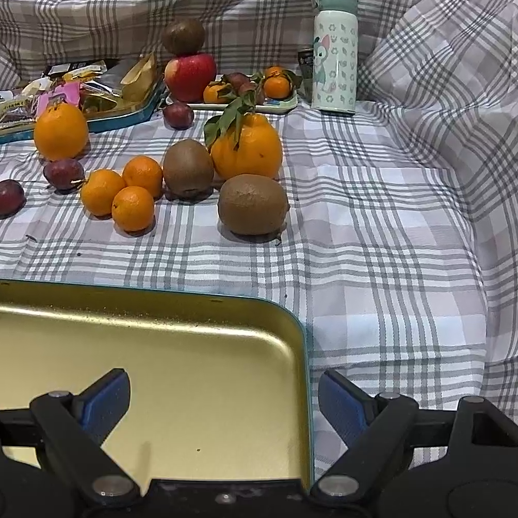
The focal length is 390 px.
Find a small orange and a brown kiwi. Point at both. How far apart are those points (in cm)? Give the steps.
Small orange: pixel (134, 212), depth: about 31.4 cm
Brown kiwi: pixel (251, 203), depth: about 29.6 cm
Gap in the image plane: about 9.7 cm
Depth gap = 31.4 - 29.6 = 1.8 cm
Distance = sqrt(gap in the image plane^2 + depth gap^2) = sqrt(9.7^2 + 1.8^2) = 9.9 cm
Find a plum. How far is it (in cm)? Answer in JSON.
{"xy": [7, 198], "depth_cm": 34.7}
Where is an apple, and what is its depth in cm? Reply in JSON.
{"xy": [188, 75], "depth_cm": 47.6}
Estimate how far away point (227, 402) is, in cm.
24.8
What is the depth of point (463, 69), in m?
0.32
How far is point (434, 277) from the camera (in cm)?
29.0
